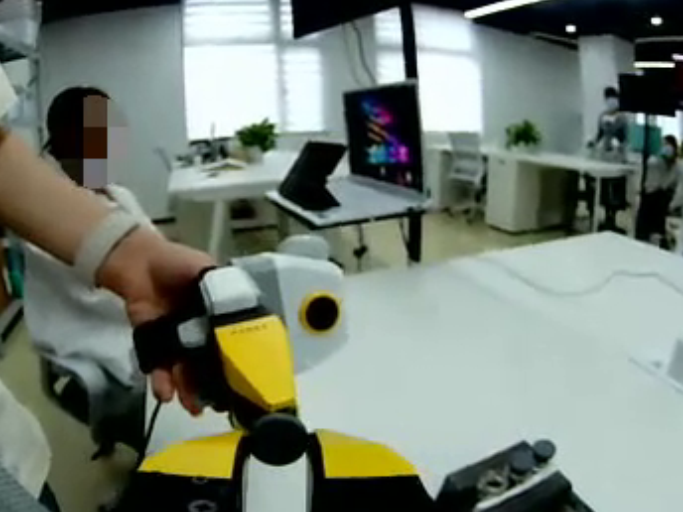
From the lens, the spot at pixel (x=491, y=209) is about 411.0 centimetres away.
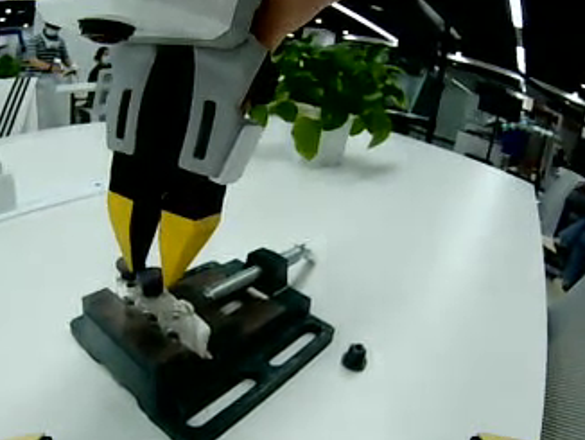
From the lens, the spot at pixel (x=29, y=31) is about 378.1 centimetres away.
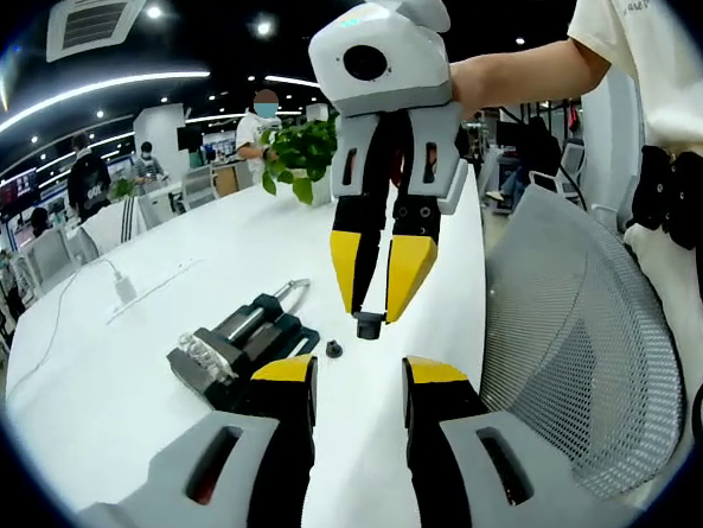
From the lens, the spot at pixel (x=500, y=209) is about 264.0 centimetres away.
